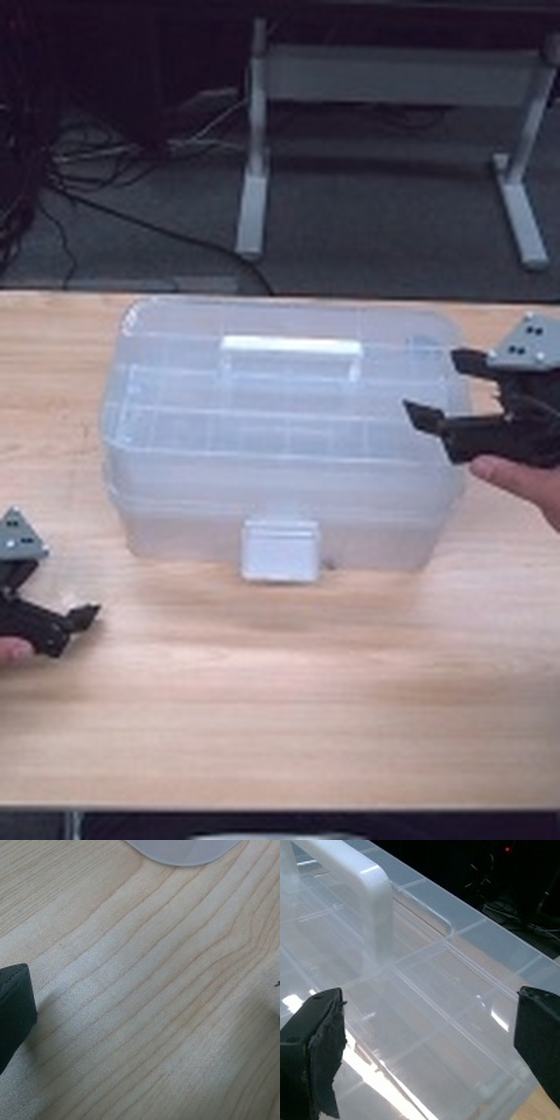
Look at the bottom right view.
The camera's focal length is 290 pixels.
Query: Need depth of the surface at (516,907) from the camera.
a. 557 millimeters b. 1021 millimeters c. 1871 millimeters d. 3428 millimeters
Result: c. 1871 millimeters
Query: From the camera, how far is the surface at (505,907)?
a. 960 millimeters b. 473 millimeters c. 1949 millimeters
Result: c. 1949 millimeters
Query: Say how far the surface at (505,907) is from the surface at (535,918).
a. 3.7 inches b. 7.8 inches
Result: b. 7.8 inches
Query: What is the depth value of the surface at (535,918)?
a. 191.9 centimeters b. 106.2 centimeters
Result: a. 191.9 centimeters
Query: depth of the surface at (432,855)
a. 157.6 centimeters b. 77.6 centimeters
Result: a. 157.6 centimeters
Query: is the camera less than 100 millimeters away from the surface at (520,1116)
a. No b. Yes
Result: a. No
